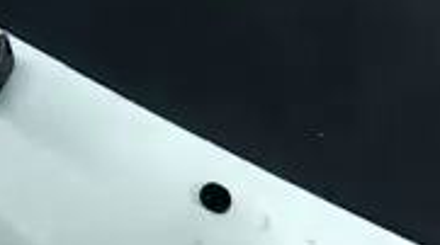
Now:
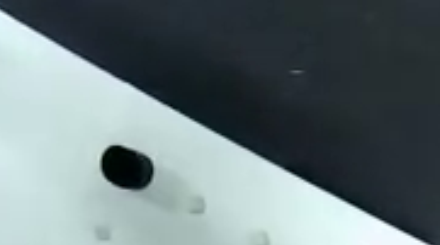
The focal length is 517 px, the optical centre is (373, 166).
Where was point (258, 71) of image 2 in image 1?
[300, 133]
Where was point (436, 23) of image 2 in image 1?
[416, 98]
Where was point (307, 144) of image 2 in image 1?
[336, 181]
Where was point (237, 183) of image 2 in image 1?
[291, 208]
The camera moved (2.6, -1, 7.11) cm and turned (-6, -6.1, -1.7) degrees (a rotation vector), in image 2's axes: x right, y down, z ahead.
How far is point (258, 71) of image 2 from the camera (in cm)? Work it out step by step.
Same point in image 1: (300, 133)
Lens distortion: small
Corrected for the turn = (300, 133) rotated by (6, 6.1, 1.7) degrees = (357, 77)
Shift in x = 357 - 258 = 99 px
Pixels from centre = 357 - 373 = -16 px
Depth = (focal length * move right - pixels from centre * move ahead) / shift = (517 * 2.6 - (-16) * 7.11) / 99 = (1344.2 - (-113.76)) / 99 = 1457.96 / 99 = 14.7 cm
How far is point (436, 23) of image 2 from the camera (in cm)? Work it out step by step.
Same point in image 1: (416, 98)
Lens distortion: too large to triangulate
Estimated depth ≈ 15.2 cm
